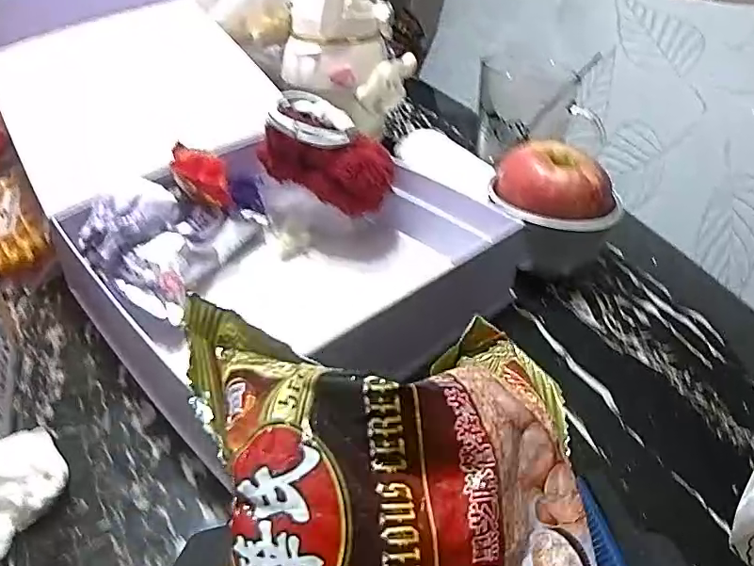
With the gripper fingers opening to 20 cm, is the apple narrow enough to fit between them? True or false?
true
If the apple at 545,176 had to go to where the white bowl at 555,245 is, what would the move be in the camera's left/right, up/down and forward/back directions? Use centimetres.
0.9 cm to the right; 4.2 cm down; 1.4 cm forward
